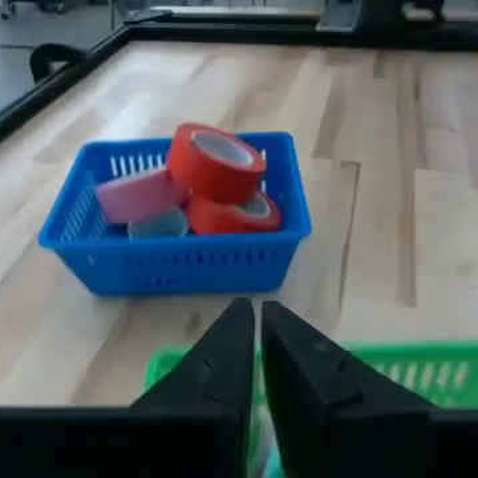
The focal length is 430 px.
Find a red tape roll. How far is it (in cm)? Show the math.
Position in the image: (215, 163)
Edge pixels: (171, 148), (259, 181)
Size in pixels = √((259 − 171)² + (181 − 148)²) = 94 px
Real size ≈ 5.7 cm
Distance from the camera = focal length × real size ÷ size in pixels = 430 × 5.7 ÷ 94 = 26.1 cm
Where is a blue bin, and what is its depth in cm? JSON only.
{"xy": [223, 263], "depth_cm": 25.1}
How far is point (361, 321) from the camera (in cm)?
24.8
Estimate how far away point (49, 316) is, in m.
0.271
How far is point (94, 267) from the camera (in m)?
0.254
